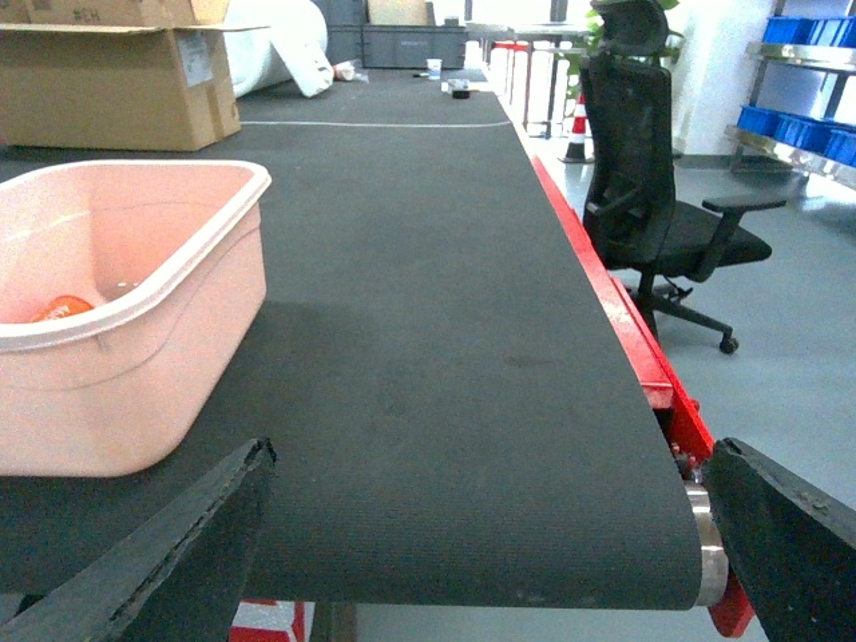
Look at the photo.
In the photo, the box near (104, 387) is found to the left of the gripper.
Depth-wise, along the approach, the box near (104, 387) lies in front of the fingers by 7.1 in.
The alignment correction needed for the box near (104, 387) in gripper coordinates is 8.2 in to the left and 4.6 in down.
